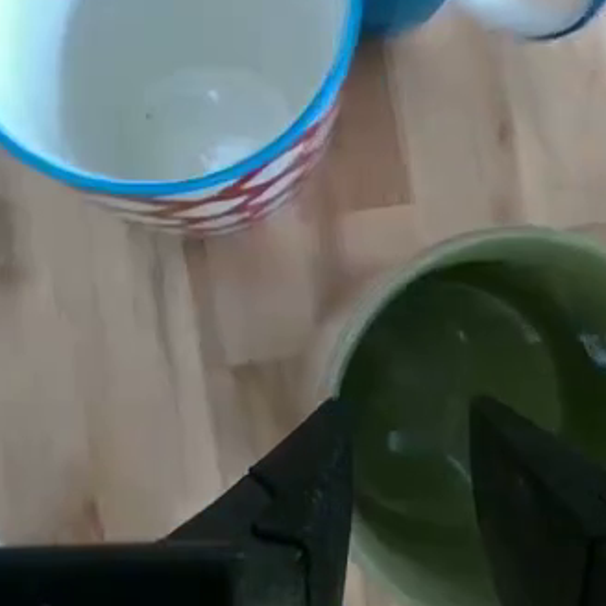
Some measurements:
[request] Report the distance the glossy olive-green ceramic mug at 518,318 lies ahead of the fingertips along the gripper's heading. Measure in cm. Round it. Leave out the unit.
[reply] 11
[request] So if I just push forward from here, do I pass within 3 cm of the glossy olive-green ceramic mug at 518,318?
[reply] nope
